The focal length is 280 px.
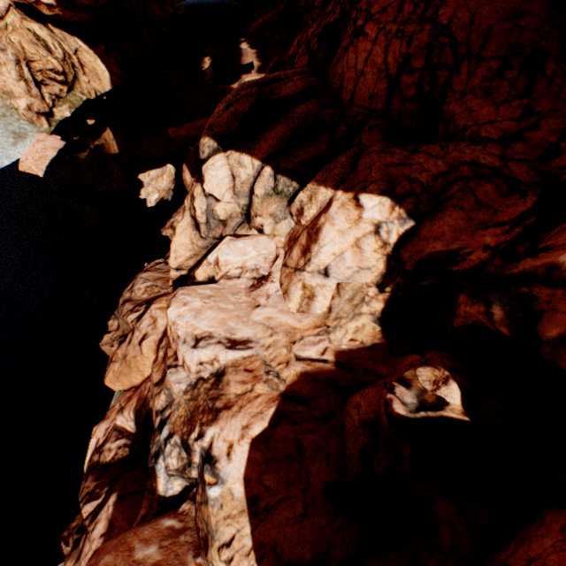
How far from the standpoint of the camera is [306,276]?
6.07 meters

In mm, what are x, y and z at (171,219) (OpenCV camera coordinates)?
(-5182, -2929, 13109)

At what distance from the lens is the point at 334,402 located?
4.52 metres

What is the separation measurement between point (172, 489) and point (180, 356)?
2112 mm

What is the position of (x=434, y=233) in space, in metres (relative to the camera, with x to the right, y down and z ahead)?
(2.78, -0.90, 5.18)

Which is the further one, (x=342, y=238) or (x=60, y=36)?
(x=60, y=36)

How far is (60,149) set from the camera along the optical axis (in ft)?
55.2

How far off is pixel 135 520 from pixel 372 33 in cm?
1172

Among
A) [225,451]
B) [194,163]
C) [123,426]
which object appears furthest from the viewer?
[194,163]

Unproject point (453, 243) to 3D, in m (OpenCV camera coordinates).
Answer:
(2.93, -0.68, 4.86)

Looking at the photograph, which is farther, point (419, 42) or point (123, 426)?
point (123, 426)

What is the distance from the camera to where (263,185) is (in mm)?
7434

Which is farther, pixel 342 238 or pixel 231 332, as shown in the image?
pixel 342 238

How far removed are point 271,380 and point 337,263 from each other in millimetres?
2699

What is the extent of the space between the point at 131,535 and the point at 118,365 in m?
6.22

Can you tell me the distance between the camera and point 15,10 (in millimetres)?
17031

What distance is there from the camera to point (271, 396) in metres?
4.41

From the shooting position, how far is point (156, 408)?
5.32 metres

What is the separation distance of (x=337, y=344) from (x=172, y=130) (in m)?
18.9

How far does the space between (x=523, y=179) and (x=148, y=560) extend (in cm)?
798

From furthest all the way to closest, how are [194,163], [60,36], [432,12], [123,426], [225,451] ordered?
[60,36], [194,163], [123,426], [432,12], [225,451]

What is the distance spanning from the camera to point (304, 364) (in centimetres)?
500

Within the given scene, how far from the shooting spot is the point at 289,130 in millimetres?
7191
